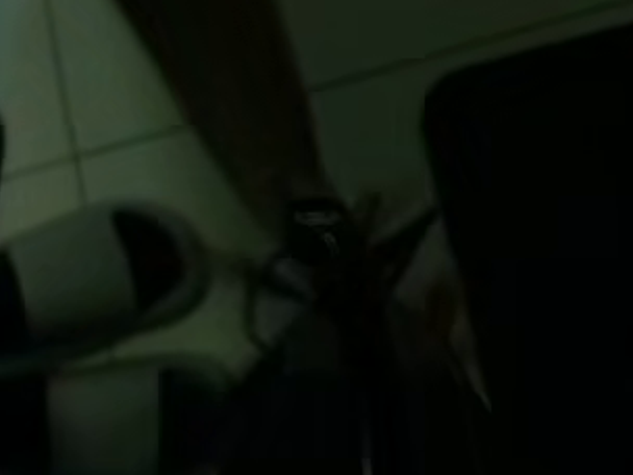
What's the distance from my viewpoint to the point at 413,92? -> Roughly 676 millimeters
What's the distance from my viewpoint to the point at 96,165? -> Roughly 769 millimeters
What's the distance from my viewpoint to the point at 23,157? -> Roughly 791 millimeters
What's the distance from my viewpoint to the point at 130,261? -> Roughly 634 millimeters
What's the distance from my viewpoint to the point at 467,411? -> Roughly 79 millimeters
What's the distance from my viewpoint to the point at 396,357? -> Roughly 87 millimeters
